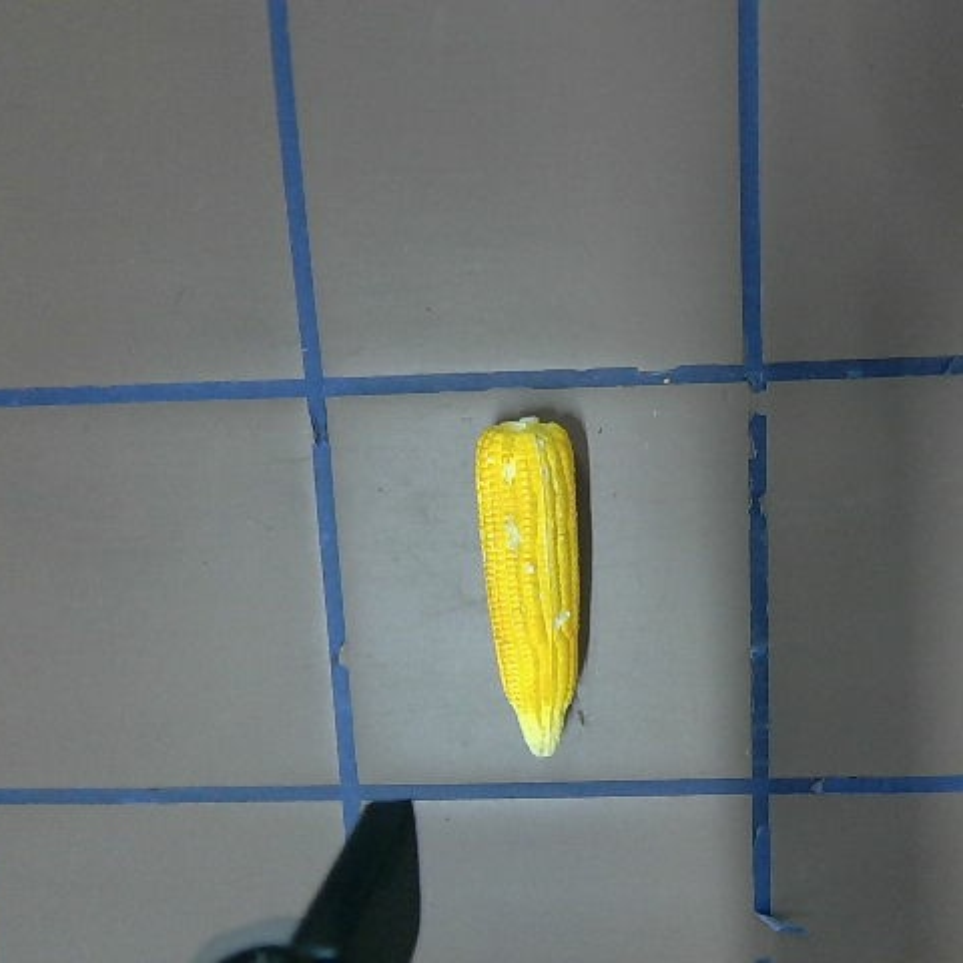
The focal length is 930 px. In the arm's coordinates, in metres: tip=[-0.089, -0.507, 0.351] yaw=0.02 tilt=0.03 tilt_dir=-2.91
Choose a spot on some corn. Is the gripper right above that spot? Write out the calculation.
Corn: at (530, 582)
Spot straight below the gripper: (665, 512)
Error right in the image ≈ -0.070 m
Error up in the image ≈ -0.028 m
Image right, in the arm's axes = (cos(yaw), sin(yaw)) = (cos(0.02), sin(0.02)) = (1.000, 0.020)
Image up, in the arm's axes = (-sin(yaw), cos(yaw)) = (-0.020, 1.000)
Move = error right · image right + error up · image up = -0.070 · (1.000, 0.020) + (-0.028) · (-0.020, 1.000) = (-0.069, -0.029) m
Goal = tip + move = (-0.089, -0.507) + (-0.069, -0.029) = (-0.158, -0.536) m
Length of the move = √((-0.069)² + (-0.029)²) = 0.075 m
Lined up (within 0.02 m)? 0.075 ≥ 0.02, so no
